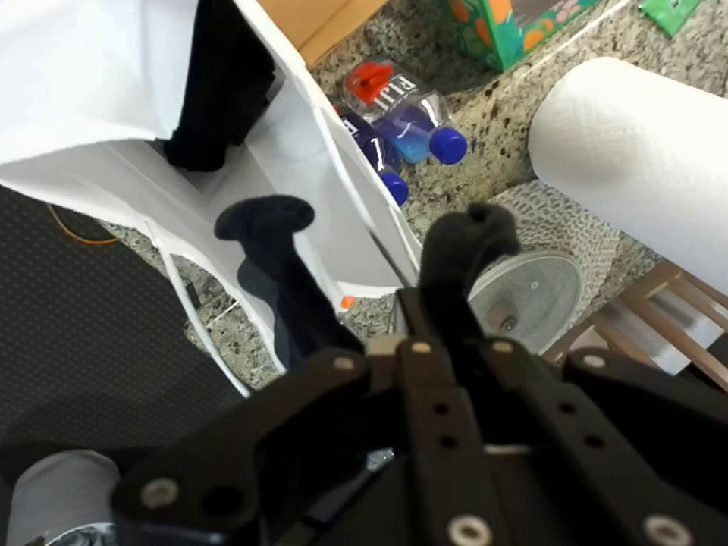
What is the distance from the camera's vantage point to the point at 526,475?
0.305ft

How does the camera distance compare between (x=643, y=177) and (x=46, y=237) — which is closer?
(x=643, y=177)

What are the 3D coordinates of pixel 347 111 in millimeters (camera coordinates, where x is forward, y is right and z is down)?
(573, -17, -167)

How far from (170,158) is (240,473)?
47.9 cm

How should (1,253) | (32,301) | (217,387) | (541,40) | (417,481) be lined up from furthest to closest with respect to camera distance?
1. (217,387)
2. (32,301)
3. (1,253)
4. (541,40)
5. (417,481)

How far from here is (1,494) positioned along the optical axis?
1850 mm

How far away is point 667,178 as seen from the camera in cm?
49.6

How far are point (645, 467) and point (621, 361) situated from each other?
43 mm

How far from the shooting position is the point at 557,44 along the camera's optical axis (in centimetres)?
58.4

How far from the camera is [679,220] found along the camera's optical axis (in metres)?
0.49

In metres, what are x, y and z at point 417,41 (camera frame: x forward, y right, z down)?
(0.627, 0.059, -0.260)

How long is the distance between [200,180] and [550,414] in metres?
0.50

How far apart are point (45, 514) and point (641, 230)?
1853mm

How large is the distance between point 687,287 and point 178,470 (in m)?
1.64

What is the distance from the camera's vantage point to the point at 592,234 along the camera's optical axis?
792 mm

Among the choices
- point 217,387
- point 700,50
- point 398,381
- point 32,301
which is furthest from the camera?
point 217,387

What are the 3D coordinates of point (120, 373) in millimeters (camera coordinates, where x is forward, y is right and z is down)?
(1781, -796, 329)

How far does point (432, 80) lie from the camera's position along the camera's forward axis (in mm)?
657

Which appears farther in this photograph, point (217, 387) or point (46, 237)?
point (217, 387)

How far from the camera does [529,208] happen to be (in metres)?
0.70

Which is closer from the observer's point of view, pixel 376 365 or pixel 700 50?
pixel 376 365

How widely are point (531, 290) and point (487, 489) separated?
724mm

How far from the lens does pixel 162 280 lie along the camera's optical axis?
1.65 metres
